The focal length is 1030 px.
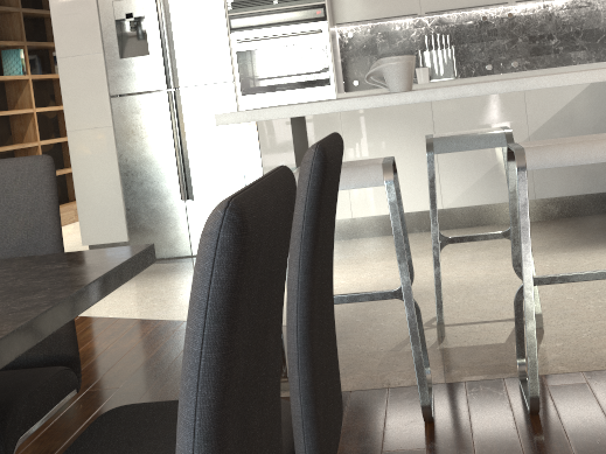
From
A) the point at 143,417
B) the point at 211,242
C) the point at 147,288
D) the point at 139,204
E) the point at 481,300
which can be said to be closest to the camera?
the point at 211,242

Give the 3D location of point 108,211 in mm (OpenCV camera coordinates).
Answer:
(-1355, -108, 7157)

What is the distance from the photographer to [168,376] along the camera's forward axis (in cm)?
407

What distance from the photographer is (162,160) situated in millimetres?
7057

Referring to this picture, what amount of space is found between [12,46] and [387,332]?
21.2 ft

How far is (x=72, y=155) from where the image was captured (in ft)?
23.4

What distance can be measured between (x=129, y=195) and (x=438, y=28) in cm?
249

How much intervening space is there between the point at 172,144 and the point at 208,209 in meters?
0.51

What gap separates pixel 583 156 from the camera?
118 inches

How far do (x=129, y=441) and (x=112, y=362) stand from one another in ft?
8.83

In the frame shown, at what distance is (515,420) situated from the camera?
309cm

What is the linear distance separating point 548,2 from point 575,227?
175 cm

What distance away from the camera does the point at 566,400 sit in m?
3.21

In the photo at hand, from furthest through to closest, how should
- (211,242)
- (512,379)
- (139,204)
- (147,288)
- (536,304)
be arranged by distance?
(139,204) → (147,288) → (536,304) → (512,379) → (211,242)

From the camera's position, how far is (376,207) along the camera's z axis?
6934 mm

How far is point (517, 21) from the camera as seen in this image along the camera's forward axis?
7217 millimetres

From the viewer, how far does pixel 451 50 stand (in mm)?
7093

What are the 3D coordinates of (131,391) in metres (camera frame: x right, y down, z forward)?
(-0.65, 0.62, 3.91)

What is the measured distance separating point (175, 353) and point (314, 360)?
2.95 metres

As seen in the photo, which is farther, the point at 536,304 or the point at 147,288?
the point at 147,288

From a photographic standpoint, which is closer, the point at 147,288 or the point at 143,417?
the point at 143,417

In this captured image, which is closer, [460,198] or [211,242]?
[211,242]

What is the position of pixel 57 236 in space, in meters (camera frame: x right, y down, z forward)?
(-0.59, 0.02, 2.48)
